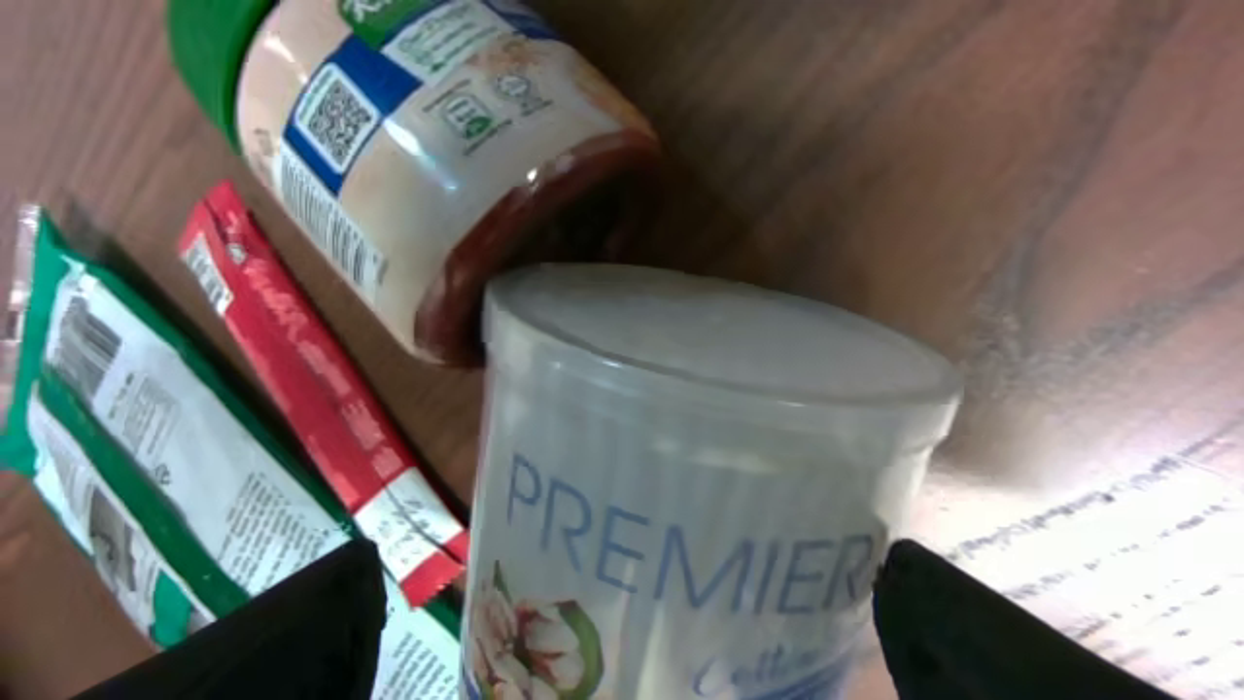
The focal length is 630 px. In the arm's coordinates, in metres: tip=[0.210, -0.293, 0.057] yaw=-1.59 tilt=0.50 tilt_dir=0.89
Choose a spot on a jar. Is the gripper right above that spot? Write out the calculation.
Jar: at (409, 137)
Where the gripper would land: (620, 574)
Gap right in the image ≈ -0.035 m
Gap up in the image ≈ 0.065 m
Image right, in the arm's axes = (cos(yaw), sin(yaw)) = (cos(-1.59), sin(-1.59)) = (-0.019, -1.000)
Image up, in the arm's axes = (-sin(yaw), cos(yaw)) = (1.000, -0.019)
Move = gap right * image right + gap up * image up = -0.035 * (-0.019, -1.000) + 0.065 * (1.000, -0.019) = (0.066, 0.034) m
New position = tip + move = (0.210, -0.293) + (0.066, 0.034) = (0.276, -0.259) m
Length of the move = sqrt(0.066^2 + 0.034^2) = 0.074 m
Lined up (within 0.02 m)? 0.074 >= 0.02, so no
